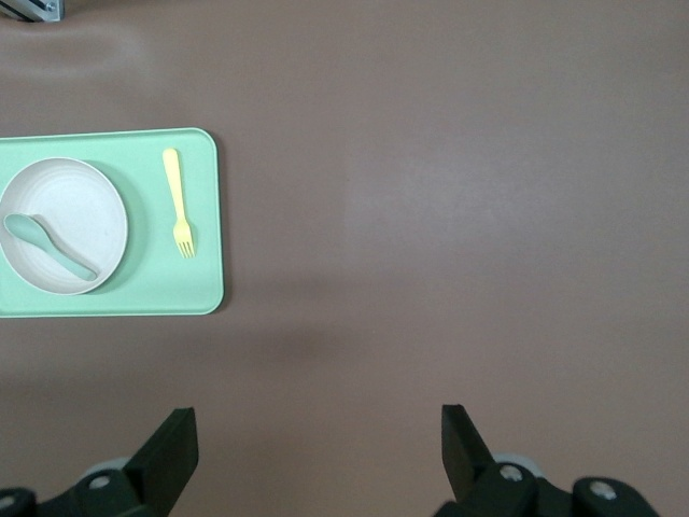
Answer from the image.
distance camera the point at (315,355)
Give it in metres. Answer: ~0.595 m
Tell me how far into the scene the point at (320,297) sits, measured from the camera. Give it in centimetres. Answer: ~59.0 cm
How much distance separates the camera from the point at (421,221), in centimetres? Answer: ~57.1 cm
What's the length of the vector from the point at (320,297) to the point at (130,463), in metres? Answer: ~0.476 m
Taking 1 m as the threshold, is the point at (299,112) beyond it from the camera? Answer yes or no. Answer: no
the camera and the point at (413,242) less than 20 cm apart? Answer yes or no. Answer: no
